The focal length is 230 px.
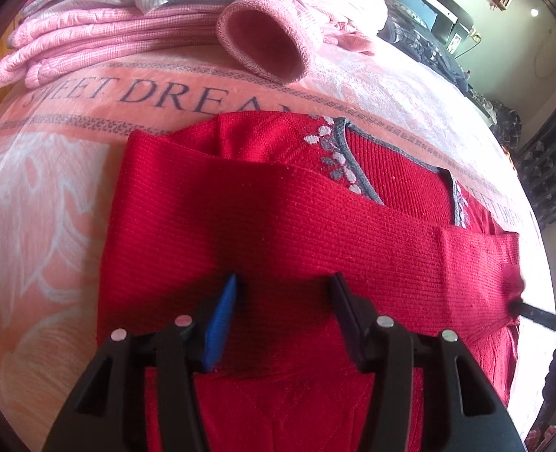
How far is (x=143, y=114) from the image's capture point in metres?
0.15

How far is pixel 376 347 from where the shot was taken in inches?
2.60

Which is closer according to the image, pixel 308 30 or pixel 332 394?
pixel 332 394

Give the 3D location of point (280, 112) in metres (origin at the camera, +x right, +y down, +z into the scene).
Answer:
(0.001, -0.098, 0.180)

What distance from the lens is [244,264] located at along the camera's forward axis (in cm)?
11.3

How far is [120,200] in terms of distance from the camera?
107mm

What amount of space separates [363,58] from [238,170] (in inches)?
18.04

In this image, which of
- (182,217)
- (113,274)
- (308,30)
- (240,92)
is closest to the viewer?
(113,274)

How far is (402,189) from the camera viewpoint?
18.4 cm

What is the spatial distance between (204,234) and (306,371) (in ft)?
0.30

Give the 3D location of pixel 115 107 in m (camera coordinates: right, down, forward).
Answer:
(-0.153, -0.110, 0.150)

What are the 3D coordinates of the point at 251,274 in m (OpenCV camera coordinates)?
(-0.013, 0.024, 0.112)

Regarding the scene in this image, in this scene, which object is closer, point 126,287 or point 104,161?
point 126,287

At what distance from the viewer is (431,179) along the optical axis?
0.698 ft

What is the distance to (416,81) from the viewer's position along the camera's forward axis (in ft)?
1.44

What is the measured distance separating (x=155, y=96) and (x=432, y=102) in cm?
56.3

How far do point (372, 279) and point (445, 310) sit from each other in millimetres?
76

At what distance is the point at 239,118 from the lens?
0.17 m

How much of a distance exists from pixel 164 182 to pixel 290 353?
116 millimetres

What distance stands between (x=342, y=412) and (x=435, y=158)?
12.33 inches

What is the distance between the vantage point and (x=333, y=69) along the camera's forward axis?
0.28 meters

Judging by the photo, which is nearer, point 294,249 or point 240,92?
point 294,249

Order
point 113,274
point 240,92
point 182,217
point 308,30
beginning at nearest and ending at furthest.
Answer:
1. point 113,274
2. point 182,217
3. point 240,92
4. point 308,30
